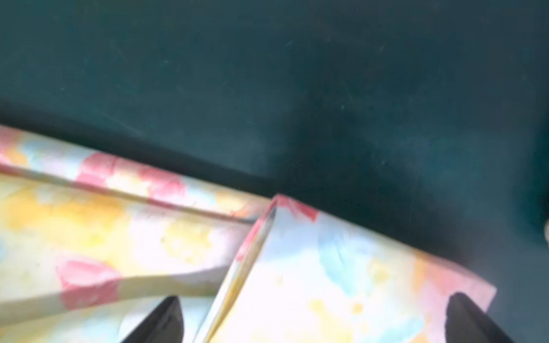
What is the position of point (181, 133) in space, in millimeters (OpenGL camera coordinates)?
(-43, 18, -158)

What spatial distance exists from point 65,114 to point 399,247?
16.1 cm

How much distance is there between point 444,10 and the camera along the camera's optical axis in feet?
0.443

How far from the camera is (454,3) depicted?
0.134 metres

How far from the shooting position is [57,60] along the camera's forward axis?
15.7 cm

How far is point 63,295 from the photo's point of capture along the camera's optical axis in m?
0.159

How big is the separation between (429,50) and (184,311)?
0.497ft

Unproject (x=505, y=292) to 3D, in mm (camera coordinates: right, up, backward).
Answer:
(113, -54, -156)

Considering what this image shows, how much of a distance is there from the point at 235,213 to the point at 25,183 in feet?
0.291

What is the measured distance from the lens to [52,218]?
151 mm

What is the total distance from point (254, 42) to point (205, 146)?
5.1 centimetres

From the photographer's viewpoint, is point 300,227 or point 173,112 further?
point 173,112

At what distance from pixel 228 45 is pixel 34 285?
131 mm

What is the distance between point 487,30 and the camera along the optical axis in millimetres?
134

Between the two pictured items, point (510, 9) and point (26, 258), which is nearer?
point (510, 9)

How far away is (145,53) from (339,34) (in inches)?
3.54

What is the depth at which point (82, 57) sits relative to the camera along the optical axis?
0.156m

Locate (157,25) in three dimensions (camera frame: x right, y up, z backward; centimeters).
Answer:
(-5.3, 6.3, -14.9)

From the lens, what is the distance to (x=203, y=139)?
0.516 ft

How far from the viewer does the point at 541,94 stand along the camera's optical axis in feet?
0.449
